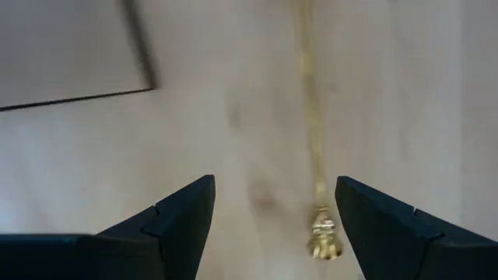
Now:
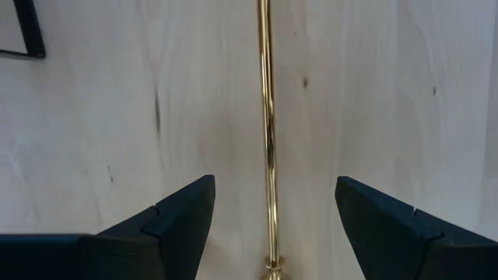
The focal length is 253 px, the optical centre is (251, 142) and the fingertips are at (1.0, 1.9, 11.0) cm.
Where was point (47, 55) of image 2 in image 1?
[160, 86]
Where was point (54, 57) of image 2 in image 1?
[166, 87]
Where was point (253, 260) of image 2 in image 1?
[304, 210]
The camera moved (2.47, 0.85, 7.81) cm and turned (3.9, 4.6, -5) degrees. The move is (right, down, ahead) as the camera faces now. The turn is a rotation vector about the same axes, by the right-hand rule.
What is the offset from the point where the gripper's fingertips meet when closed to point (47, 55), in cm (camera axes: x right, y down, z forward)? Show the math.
In image 1: (160, 86)
Lens distortion: small
Corrected for the turn = (160, 86) rotated by (-3.9, -4.6, 5) degrees = (142, 94)
Shift in x = 142 − 47 = 95 px
Pixels from centre = 142 − 251 = -109 px
Depth = (focal length × move right − pixels from centre × move ahead) ÷ shift = (253 × 2.47 − (-109) × 7.81) ÷ 95 = (624.91 − (-851.29)) ÷ 95 = 1476.2 ÷ 95 = 15.5 cm
Right of the camera ≈ -12.7 cm
Down from the camera ≈ -5.4 cm
From the fingertips = (right, down, depth) − fingertips = (-12.7, -5.4, 15.5) − (1.0, 1.9, 11.0) = (-13.7, -7.3, 4.5) cm
Would the fingertips close on that exact spot? no
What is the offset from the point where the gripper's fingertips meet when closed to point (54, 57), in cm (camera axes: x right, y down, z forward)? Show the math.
In image 1: (166, 87)
Lens distortion: small
Corrected for the turn = (166, 87) rotated by (-3.9, -4.6, 5) degrees = (149, 95)
Shift in x = 149 − 54 = 95 px
Pixels from centre = 149 − 251 = -102 px
Depth = (focal length × move right − pixels from centre × move ahead) ÷ shift = (253 × 2.47 − (-102) × 7.81) ÷ 95 = (624.91 − (-796.62)) ÷ 95 = 1421.53 ÷ 95 = 15.0 cm
Right of the camera ≈ -11.9 cm
Down from the camera ≈ -5.1 cm
From the fingertips = (right, down, depth) − fingertips = (-11.9, -5.1, 15.0) − (1.0, 1.9, 11.0) = (-12.9, -7.0, 4.0) cm
Would the fingertips close on that exact spot? no
